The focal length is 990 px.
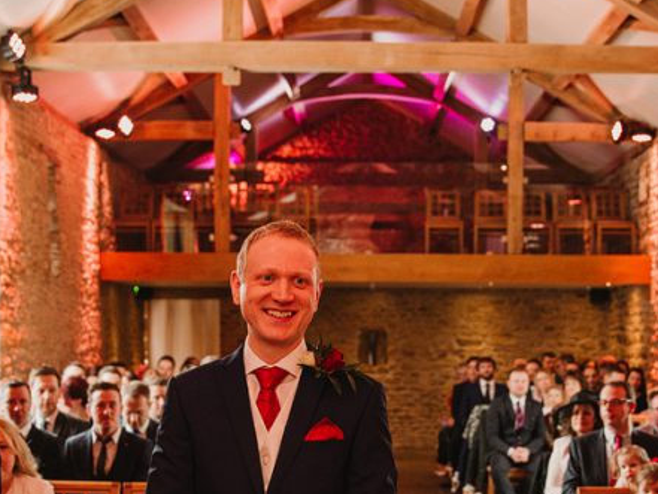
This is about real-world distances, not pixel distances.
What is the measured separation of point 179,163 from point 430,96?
409cm

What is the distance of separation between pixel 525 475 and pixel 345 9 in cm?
794

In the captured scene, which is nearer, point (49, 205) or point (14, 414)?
point (14, 414)

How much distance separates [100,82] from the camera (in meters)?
11.3

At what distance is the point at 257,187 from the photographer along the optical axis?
572 inches

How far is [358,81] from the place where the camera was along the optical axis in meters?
16.1

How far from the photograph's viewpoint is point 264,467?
6.09 ft

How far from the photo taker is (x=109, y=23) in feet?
33.8

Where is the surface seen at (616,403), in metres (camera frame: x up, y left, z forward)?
(-0.98, -1.79, 6.04)

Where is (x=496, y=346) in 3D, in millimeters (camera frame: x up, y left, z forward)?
(-1641, -2732, 15972)

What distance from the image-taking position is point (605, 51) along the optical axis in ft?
31.0

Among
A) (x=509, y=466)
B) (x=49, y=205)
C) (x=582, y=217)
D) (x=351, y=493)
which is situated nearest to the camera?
(x=351, y=493)

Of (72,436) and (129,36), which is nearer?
(72,436)

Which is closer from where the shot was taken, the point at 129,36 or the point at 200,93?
the point at 129,36

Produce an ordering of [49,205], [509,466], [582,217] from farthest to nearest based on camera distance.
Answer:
[582,217] → [49,205] → [509,466]

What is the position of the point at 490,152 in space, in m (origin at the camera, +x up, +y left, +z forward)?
(1.53, -2.66, 16.45)

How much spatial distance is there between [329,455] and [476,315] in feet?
47.4

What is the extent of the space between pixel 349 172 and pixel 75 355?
6944 millimetres

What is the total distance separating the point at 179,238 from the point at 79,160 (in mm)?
2573

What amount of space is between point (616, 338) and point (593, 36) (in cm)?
490

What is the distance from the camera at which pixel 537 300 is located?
15.7 metres

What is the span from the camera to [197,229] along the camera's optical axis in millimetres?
13215

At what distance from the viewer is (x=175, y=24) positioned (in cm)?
1170
